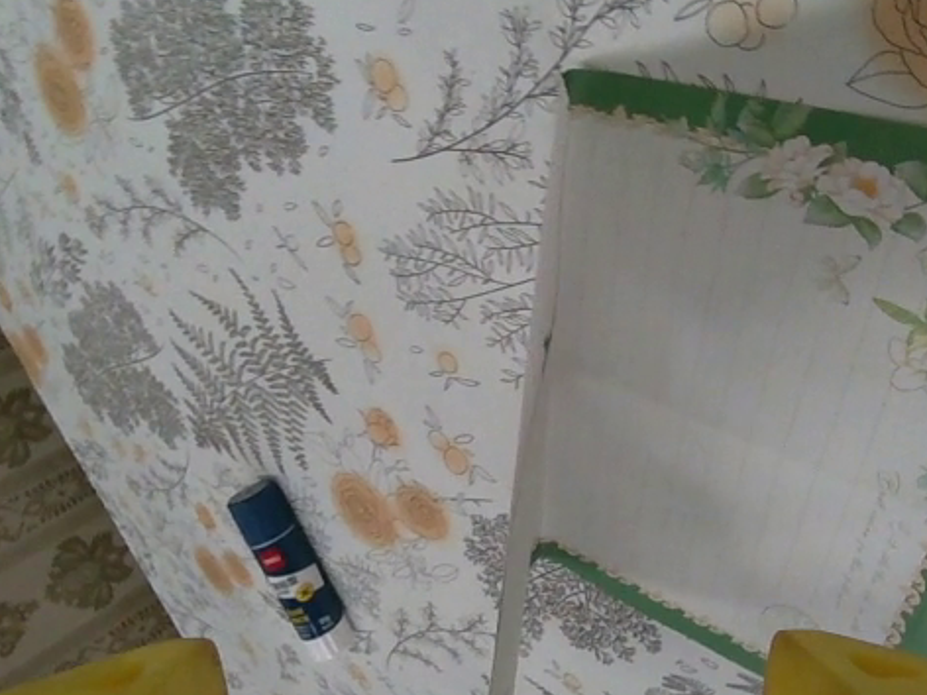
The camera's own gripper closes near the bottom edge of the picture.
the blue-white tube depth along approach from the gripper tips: 239 millimetres
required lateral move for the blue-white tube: Left
